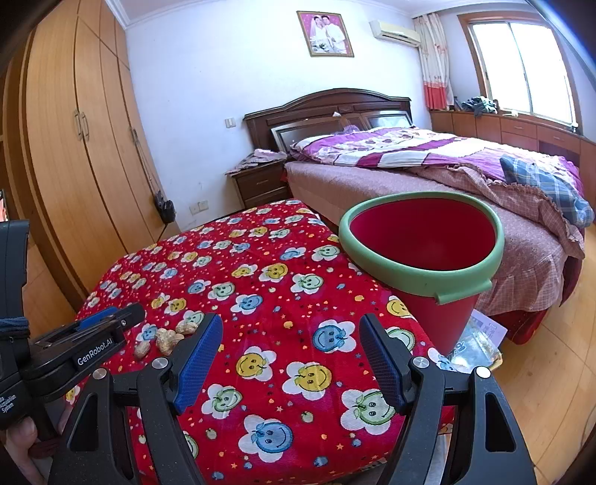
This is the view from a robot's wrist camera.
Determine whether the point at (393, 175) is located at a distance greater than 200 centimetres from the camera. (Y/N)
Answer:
N
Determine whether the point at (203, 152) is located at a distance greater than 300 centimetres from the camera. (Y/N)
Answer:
N
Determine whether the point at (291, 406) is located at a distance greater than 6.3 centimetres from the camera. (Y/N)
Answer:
Y
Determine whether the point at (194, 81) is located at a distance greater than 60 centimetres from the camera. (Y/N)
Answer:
Y
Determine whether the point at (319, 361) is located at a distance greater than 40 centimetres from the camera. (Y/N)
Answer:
N
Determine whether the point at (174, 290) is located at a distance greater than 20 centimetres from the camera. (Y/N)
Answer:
Y
